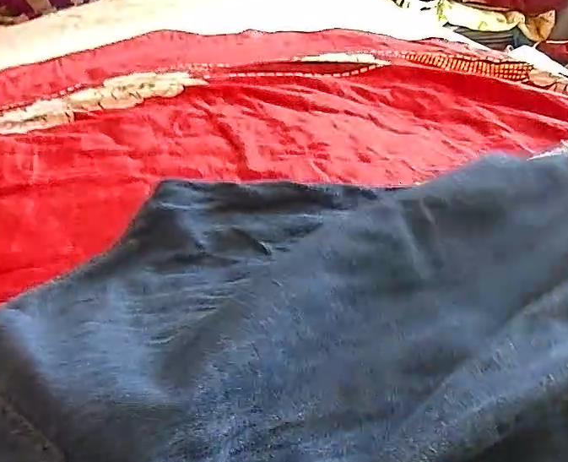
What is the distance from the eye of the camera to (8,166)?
309 millimetres

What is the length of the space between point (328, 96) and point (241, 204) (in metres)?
0.226

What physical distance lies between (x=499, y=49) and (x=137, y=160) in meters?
1.653

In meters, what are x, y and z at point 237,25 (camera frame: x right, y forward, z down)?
(-0.081, 0.793, -0.334)

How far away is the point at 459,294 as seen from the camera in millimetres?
188

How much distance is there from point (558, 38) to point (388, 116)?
1621 millimetres

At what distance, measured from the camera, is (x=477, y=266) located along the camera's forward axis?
198 millimetres

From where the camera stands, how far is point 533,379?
0.401ft

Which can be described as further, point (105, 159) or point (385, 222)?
point (105, 159)

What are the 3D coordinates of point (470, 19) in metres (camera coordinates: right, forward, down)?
(0.592, 1.599, -0.754)

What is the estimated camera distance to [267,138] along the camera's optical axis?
0.357 m

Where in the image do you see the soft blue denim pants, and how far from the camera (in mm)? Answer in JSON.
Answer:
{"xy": [190, 381], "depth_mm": 147}

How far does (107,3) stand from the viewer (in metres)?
1.231

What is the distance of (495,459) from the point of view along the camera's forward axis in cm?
14.1

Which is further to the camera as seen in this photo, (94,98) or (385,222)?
(94,98)

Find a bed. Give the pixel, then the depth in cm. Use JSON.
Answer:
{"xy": [274, 144], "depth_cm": 34.8}

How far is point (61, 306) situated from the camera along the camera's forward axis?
0.622ft

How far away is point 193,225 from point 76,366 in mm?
95

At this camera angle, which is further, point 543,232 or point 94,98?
point 94,98
